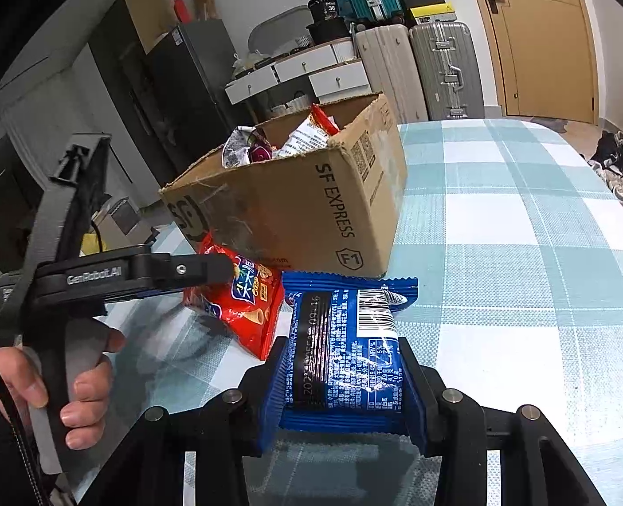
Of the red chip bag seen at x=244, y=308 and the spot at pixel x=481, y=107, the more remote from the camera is the spot at pixel x=481, y=107.
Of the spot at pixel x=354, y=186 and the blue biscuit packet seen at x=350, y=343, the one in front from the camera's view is the blue biscuit packet seen at x=350, y=343.
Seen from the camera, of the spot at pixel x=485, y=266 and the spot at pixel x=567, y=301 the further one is the spot at pixel x=485, y=266.
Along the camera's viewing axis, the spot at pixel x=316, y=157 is 0.14m out.
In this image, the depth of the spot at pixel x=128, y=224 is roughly 1.50m.
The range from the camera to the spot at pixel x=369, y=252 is 0.17m.
